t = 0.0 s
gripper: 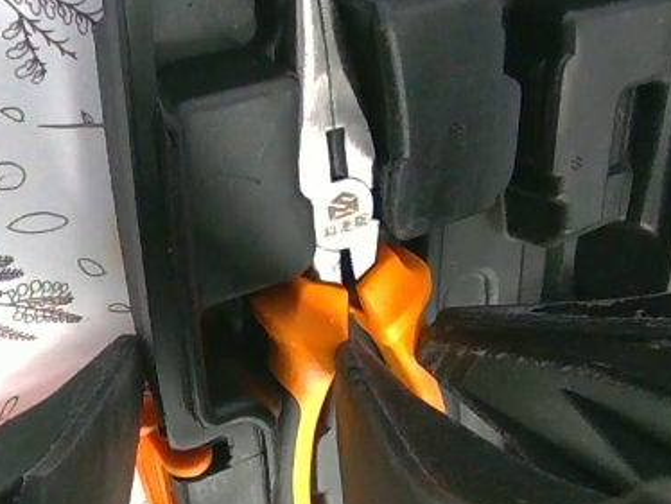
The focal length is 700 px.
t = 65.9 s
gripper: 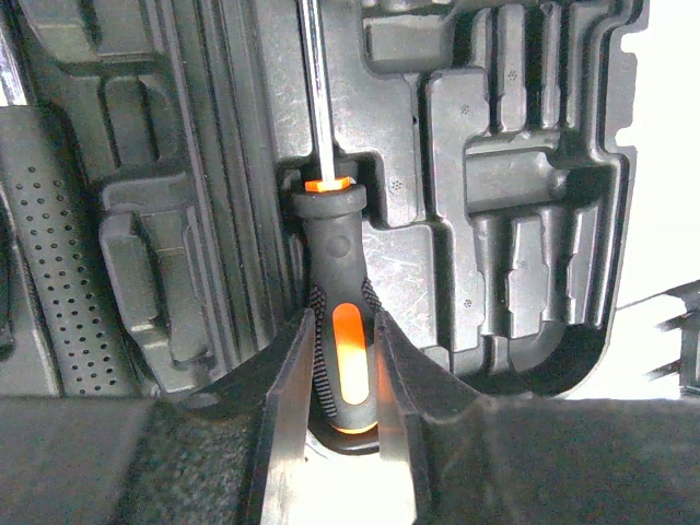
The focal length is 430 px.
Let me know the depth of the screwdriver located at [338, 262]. roughly 138 mm
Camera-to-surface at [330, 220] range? roughly 134 mm
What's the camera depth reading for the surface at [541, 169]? roughly 170 mm
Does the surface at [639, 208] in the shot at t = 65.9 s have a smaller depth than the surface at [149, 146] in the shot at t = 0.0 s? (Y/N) N
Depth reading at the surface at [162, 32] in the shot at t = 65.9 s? roughly 114 mm
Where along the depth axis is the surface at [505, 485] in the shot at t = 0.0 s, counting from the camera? roughly 75 mm
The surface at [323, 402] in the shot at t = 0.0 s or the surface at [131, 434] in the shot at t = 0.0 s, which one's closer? the surface at [131, 434] in the shot at t = 0.0 s
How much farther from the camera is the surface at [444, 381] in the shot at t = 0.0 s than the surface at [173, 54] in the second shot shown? 47 mm
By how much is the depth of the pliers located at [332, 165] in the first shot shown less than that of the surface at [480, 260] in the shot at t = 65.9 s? 30 mm
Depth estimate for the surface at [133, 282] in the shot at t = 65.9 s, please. roughly 130 mm
